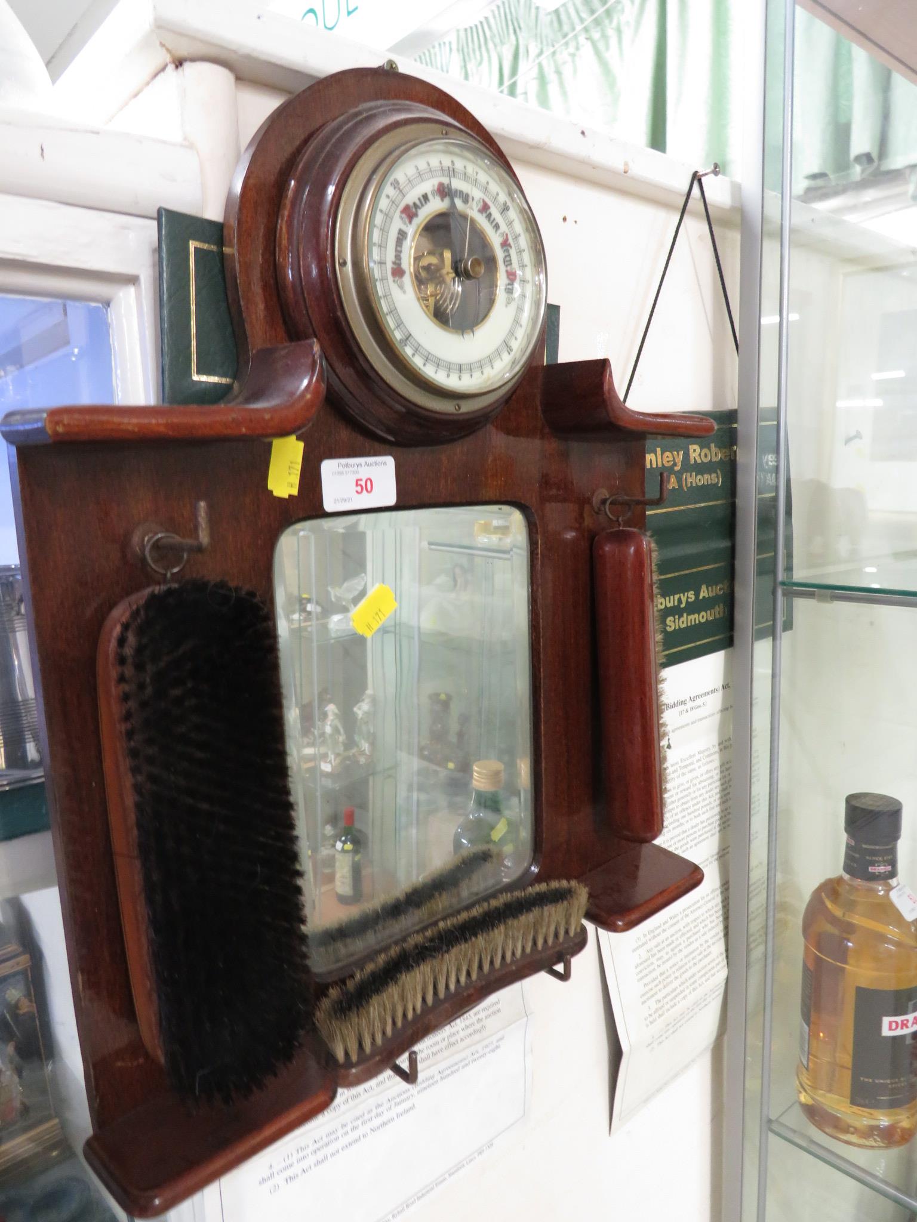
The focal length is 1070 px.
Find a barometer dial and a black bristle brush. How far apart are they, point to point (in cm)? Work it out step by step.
Barometer dial: pixel (440, 268), depth ≈ 39.3 cm
Black bristle brush: pixel (205, 833), depth ≈ 34.0 cm
Offset across the image ≈ 20.9 cm
Depth offset = 39.3 - 34.0 = 5.3 cm
Total distance = √(offset across the image² + depth offset²) = √(20.9² + 5.3²) = 21.6 cm
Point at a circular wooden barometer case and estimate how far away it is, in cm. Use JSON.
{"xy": [393, 255], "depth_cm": 37.8}
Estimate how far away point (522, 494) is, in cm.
45.4
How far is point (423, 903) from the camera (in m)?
0.445
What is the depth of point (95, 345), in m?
0.389
